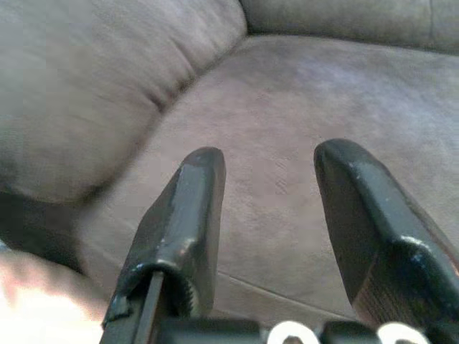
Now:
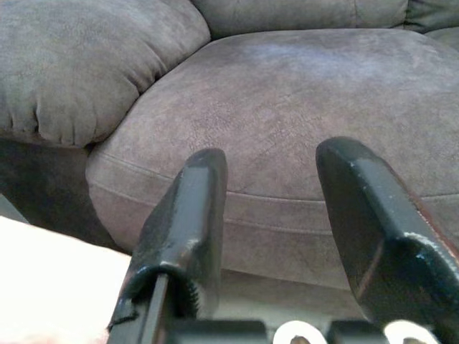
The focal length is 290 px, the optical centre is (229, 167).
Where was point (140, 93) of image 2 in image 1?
[160, 113]
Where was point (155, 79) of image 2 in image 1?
[181, 93]
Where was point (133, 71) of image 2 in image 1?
[156, 86]
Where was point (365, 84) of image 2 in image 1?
out of view
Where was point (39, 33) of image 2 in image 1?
[27, 26]
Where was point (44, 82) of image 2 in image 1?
[28, 110]
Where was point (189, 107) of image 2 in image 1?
[228, 155]
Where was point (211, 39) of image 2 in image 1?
[248, 34]
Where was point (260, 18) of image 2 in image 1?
[312, 19]
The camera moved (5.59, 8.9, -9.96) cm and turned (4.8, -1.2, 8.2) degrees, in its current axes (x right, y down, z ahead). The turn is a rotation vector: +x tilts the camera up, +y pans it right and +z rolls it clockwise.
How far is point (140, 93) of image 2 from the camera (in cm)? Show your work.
In image 1: (160, 113)
Lens distortion: small
Without the rotation = (160, 113) rotated by (-4.8, 1.2, -8.2) degrees = (162, 148)
Parallax in y = 148 - 93 = 55 px
Pixels from centre = 148 - 167 = -19 px
Depth = (focal length * move down - pixels from centre * move ahead) / parallax = (290 * 8.9 - (-19) * (-9.96)) / 55 = (2581 - 189.24) / 55 = 2391.76 / 55 = 43.5 cm
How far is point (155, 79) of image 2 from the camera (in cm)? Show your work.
In image 1: (181, 93)
Lens distortion: small
Without the rotation = (181, 93) rotated by (-4.8, 1.2, -8.2) degrees = (180, 125)
Parallax in y = 125 - 79 = 46 px
Pixels from centre = 125 - 167 = -42 px
Depth = (focal length * move down - pixels from centre * move ahead) / parallax = (290 * 8.9 - (-42) * (-9.96)) / 46 = (2581 - 418.32) / 46 = 2162.68 / 46 = 47.0 cm
